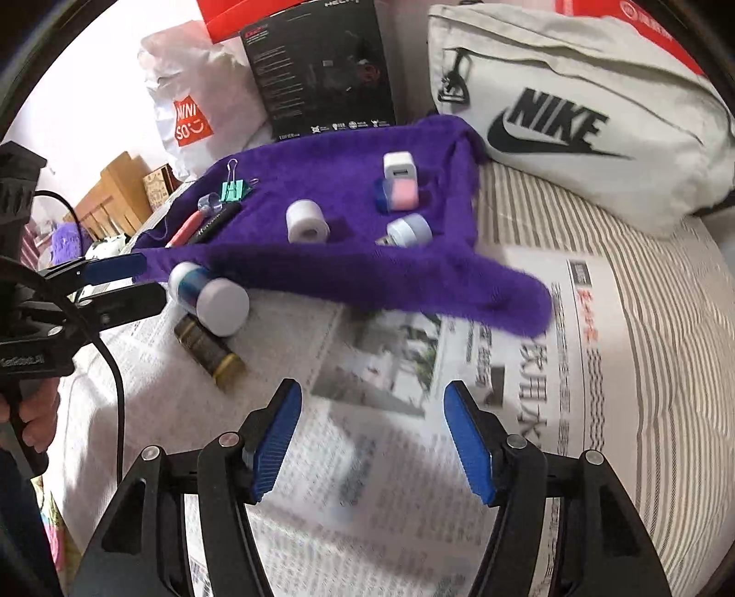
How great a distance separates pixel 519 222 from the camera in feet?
0.64

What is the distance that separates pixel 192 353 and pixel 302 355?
0.08m

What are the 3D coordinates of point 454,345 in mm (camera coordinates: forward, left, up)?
(145, -43, -17)

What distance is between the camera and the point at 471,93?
206mm

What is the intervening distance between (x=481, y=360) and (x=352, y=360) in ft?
0.22

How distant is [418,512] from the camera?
97 millimetres

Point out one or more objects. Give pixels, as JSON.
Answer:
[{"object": "striped bed sheet", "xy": [653, 294]}]

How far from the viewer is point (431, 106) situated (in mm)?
365

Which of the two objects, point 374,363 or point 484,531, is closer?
point 484,531

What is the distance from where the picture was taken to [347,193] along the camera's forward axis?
0.25 metres

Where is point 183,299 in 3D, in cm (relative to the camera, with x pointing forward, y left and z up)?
(16.7, 13.4, 0.9)

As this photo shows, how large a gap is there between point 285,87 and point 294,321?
38.1cm

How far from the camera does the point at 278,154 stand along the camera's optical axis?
31.1cm

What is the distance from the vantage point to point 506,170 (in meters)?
0.25

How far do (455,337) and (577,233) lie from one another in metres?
0.15

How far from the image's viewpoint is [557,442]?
0.10m

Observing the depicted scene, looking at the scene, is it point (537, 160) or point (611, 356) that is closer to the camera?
point (611, 356)
